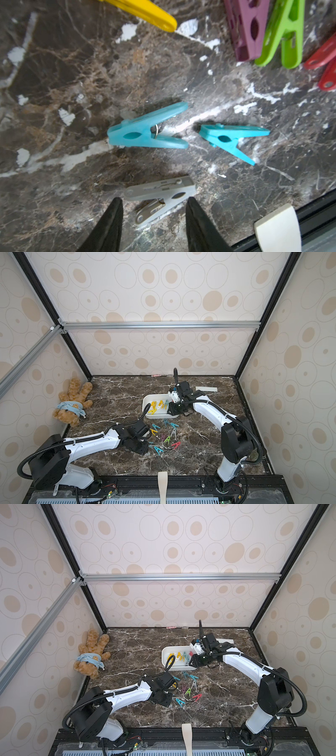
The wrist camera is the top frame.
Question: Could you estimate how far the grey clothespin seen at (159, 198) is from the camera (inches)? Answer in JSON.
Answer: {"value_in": 4.2}

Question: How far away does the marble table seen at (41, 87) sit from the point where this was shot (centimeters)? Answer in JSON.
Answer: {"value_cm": 7.6}

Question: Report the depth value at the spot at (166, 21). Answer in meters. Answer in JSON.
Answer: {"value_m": 0.077}

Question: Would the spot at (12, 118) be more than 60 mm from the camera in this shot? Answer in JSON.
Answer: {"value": true}

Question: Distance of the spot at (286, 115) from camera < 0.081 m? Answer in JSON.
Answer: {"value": false}

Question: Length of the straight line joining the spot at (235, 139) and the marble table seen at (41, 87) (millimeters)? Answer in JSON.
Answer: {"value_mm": 133}

